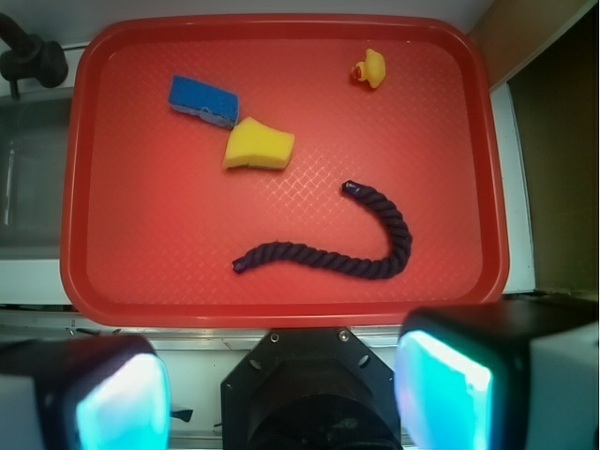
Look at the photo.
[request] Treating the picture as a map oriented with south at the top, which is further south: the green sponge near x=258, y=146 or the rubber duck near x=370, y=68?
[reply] the rubber duck
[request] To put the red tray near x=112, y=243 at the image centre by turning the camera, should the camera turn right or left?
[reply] left
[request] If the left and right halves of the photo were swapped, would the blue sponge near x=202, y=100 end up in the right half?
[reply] yes
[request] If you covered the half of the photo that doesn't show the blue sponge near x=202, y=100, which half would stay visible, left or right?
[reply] left
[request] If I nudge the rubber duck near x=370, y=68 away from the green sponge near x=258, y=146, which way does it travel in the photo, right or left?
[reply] right
